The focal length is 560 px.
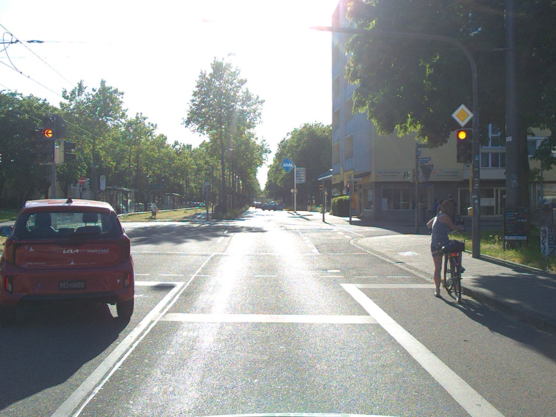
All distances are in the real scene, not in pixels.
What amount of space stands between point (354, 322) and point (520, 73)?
14314 millimetres

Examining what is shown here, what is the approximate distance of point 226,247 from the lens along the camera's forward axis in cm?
1874

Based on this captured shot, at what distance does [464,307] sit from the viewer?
845cm

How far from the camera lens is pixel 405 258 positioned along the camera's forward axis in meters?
15.2

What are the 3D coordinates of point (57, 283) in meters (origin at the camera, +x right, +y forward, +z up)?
(-2.65, 6.73, -0.85)

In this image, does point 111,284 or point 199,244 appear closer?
point 111,284

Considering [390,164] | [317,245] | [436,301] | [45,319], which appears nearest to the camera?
[45,319]

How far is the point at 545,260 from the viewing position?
12314 millimetres

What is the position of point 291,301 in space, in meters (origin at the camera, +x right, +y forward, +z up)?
(0.21, 8.91, -1.41)

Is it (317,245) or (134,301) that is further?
(317,245)

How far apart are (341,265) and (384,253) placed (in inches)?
127

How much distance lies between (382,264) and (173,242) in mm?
9413

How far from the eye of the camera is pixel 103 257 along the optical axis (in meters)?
6.85

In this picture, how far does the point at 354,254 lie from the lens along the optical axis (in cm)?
1637

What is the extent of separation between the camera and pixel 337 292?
970cm

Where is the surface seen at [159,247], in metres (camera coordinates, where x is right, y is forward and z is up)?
(-3.85, 18.17, -1.21)

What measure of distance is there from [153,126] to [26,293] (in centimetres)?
7418

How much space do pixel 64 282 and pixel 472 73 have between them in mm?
14724

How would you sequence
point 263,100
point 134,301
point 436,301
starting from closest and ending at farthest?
1. point 134,301
2. point 436,301
3. point 263,100

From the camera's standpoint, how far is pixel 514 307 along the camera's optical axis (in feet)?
26.4

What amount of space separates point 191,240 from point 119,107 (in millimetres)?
32785

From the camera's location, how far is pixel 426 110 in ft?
65.0

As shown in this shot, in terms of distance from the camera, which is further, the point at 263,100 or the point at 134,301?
the point at 263,100
